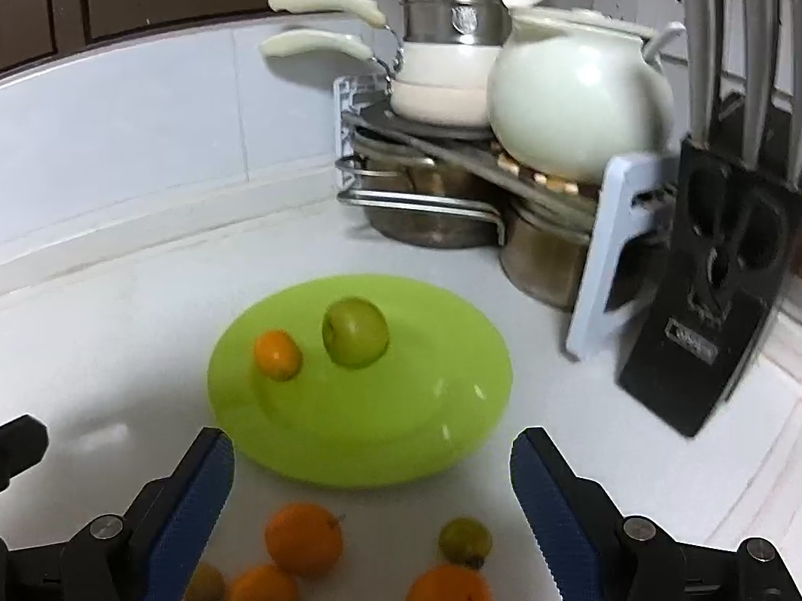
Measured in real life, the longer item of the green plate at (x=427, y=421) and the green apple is the green plate.
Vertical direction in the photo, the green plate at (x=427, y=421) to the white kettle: up.
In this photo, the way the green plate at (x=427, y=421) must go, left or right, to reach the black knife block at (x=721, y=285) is right.
